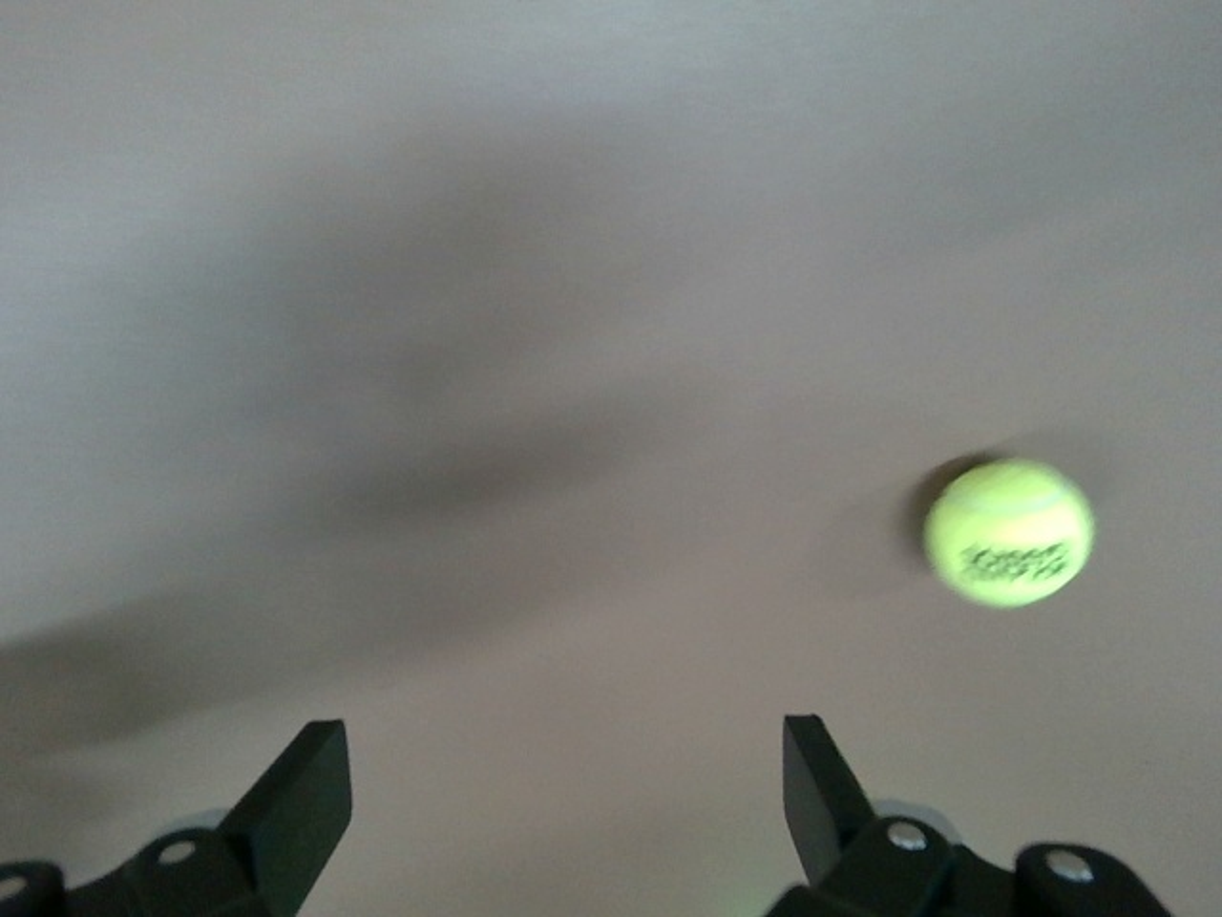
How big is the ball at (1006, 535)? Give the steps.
Physical size ~ 7.4 cm
Endpoints: (954, 588), (1064, 478)
Size in the image = sqrt((1064 - 954)**2 + (588 - 478)**2) = 156 px
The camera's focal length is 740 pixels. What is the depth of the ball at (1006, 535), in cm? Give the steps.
Depth = focal length * physical size / size in the image = 740 * 7.4 / 156 = 35.1 cm
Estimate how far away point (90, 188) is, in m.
0.304
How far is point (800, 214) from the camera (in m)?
0.321
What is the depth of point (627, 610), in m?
0.418
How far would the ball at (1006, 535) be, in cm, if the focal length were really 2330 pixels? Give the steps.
Depth = focal length * physical size / size in the image = 2330 * 7.4 / 156 = 110.5 cm
